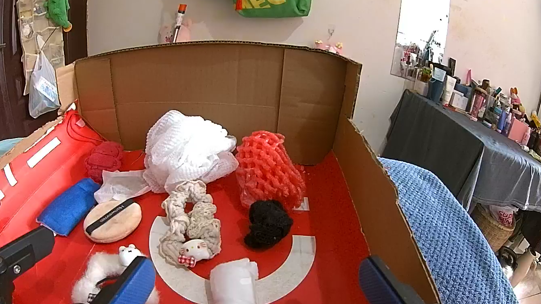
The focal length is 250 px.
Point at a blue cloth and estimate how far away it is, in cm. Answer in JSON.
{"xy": [68, 208], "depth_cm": 18.4}
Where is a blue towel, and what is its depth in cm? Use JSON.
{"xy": [457, 230], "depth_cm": 21.2}
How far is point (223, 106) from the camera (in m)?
0.267
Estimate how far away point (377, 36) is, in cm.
91.7
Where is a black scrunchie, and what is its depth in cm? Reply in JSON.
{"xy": [268, 224], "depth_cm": 17.7}
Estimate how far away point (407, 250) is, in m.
0.106
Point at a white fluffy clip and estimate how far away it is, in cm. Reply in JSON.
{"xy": [98, 276], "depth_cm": 13.4}
